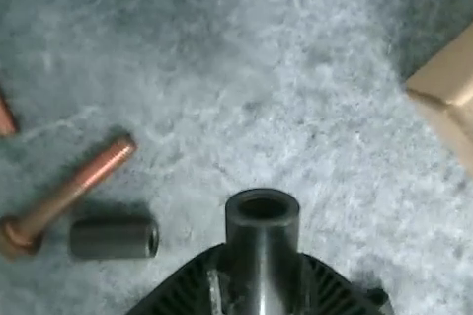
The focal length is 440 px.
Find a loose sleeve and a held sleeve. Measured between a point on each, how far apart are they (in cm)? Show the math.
Loose sleeve: at (113, 236), depth ≈ 18.9 cm
Held sleeve: at (264, 239), depth ≈ 10.6 cm
Difference in the image plane ≈ 6.9 cm
Depth difference = 18.9 - 10.6 = 8.3 cm
Distance = sqrt(difference in the image plane^2 + depth difference^2) = sqrt(6.9^2 + 8.3^2) = 10.8 cm
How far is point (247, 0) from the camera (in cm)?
17.3
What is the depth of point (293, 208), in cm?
11.2
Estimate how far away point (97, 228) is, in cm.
19.1
